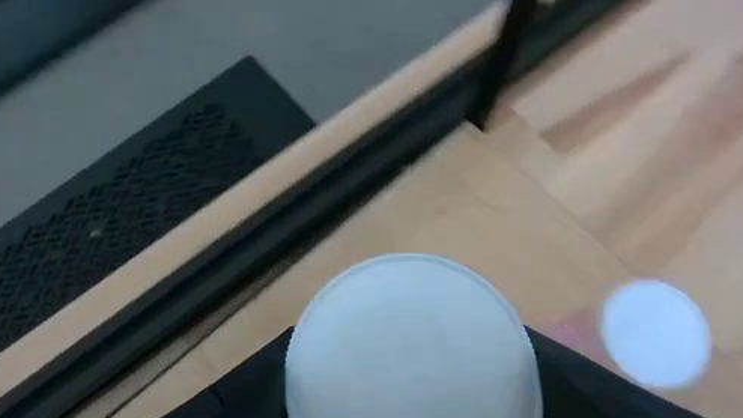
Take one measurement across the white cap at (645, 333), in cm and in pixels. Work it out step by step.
True span ≈ 2.6 cm
Edges: (602, 333), (709, 333)
Span in the image = 709 − 602 = 107 px
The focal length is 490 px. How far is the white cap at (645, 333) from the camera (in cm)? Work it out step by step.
Distance from the camera = focal length × true span / span in the image = 490 × 2.6 / 107 = 11.9 cm
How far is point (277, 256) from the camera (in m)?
0.209
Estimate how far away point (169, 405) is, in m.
0.174
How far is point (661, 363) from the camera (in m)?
0.115
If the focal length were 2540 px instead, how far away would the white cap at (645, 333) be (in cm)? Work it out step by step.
Distance from the camera = focal length × true span / span in the image = 2540 × 2.6 / 107 = 61.7 cm
